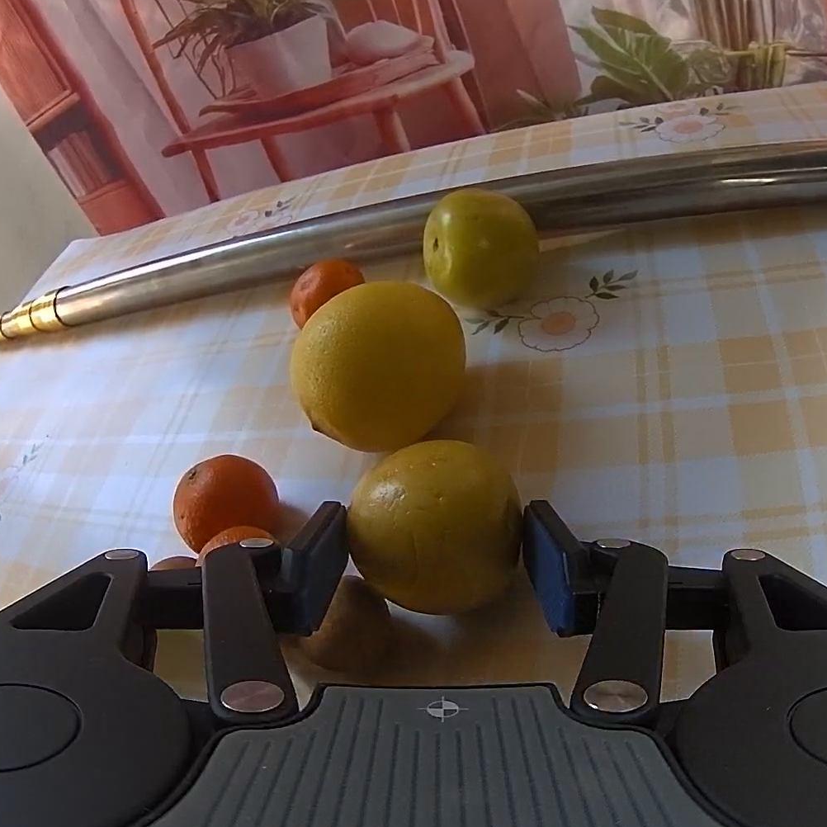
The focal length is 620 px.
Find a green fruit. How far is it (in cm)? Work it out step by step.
Pixel: (481, 257)
Endpoints: (470, 309), (490, 191)
Span in pixels = sqrt((490 - 470)**2 + (309 - 191)**2) = 120 px
Real span ~ 4.6 cm
Depth = focal length * real span / span in pixels = 620 * 4.6 / 120 = 23.8 cm
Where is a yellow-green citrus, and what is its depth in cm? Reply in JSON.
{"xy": [436, 526], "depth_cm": 12.6}
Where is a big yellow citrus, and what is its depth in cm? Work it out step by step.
Pixel: (378, 365)
Endpoints: (290, 367), (465, 367)
Span in pixels = 465 - 290 = 175 px
Real span ~ 5.8 cm
Depth = focal length * real span / span in pixels = 620 * 5.8 / 175 = 20.5 cm
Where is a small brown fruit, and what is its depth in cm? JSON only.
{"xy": [349, 629], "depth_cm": 15.2}
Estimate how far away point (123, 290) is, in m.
0.360
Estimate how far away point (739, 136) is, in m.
0.282
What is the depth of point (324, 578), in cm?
11.3
